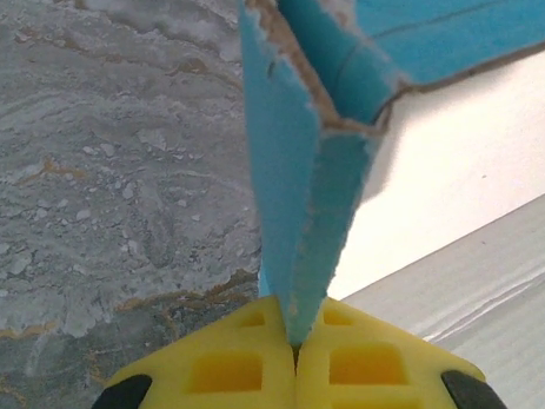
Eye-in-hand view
### what's the side-to-side gap from the fingers to the thin cardboard at pixel (370, 10)
Right 0.9 centimeters.

### From the hand camera, give the thin cardboard at pixel (370, 10)'s vertical offset from the gripper centerline.
Up 6.3 centimeters.

